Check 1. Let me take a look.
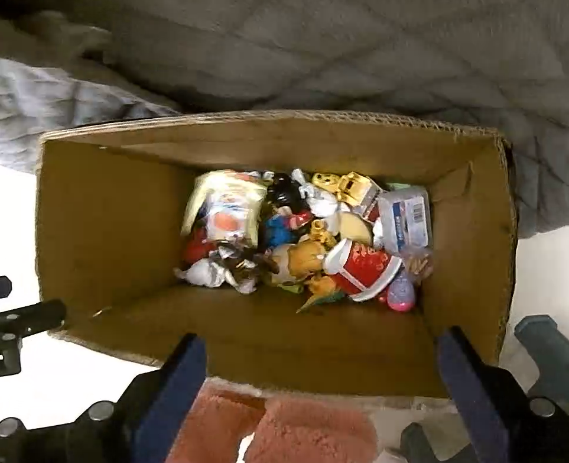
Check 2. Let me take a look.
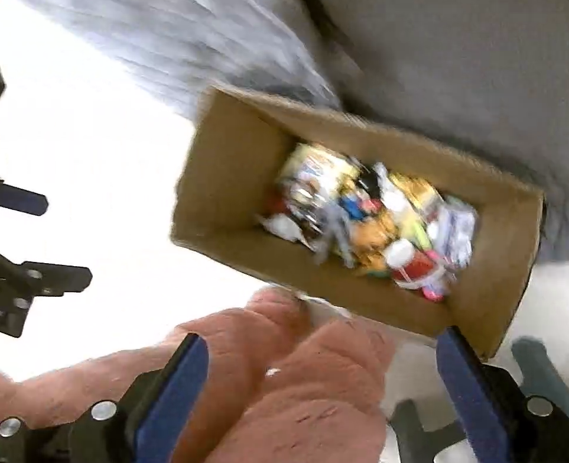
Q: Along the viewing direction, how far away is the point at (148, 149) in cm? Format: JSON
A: {"answer_cm": 89.2}
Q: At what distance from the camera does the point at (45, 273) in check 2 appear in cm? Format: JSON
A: {"answer_cm": 16.3}
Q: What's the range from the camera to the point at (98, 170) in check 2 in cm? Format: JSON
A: {"answer_cm": 95.1}
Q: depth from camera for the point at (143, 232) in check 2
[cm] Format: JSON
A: {"answer_cm": 90.1}
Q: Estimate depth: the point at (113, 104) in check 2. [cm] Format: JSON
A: {"answer_cm": 93.0}
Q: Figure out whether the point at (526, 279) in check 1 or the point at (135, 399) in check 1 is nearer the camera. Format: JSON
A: {"answer": "point at (135, 399) in check 1"}
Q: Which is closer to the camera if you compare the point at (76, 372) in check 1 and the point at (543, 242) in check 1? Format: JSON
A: {"answer": "point at (543, 242) in check 1"}
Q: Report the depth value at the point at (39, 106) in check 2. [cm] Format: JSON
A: {"answer_cm": 105.2}
